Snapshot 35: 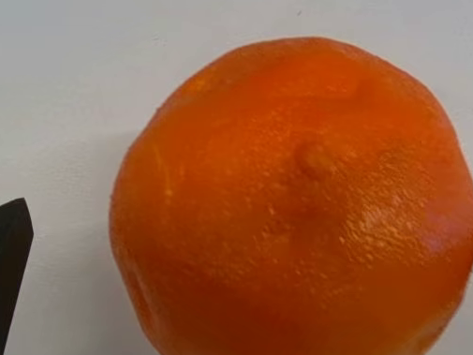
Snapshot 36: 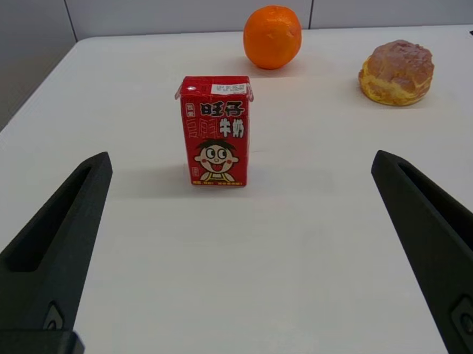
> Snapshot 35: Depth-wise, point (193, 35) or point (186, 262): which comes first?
point (186, 262)
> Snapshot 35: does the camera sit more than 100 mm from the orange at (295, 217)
Nope.
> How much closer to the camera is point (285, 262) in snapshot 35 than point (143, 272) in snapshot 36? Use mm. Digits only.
150
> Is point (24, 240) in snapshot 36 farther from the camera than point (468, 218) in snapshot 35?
Nope.
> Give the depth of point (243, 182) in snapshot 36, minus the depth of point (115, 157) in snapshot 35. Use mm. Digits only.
118
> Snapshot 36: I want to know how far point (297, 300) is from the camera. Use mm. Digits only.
218
